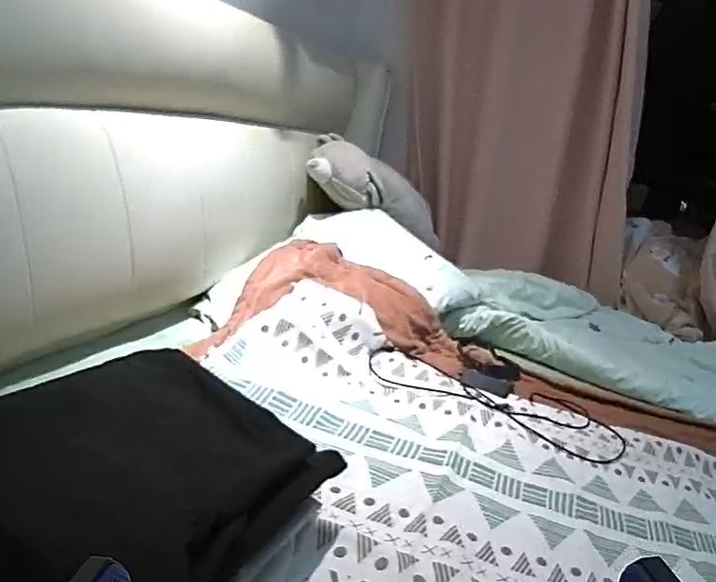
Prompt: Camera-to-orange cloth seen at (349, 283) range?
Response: Roughly 1.23 meters from the viewpoint.

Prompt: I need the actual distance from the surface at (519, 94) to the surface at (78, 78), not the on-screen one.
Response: approx 1.40 meters

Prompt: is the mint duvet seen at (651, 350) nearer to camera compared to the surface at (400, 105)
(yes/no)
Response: Yes

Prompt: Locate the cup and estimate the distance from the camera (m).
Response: I don't see the cup anywhere in the frame.

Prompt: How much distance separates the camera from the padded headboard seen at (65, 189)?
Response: Close to 0.80 meters.

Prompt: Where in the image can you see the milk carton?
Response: There isn't a milk carton in this view.

